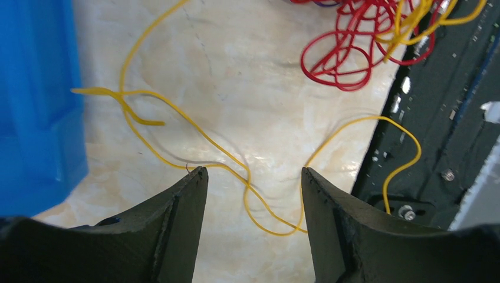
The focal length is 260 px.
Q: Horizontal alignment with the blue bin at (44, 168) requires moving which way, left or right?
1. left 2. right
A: 1.
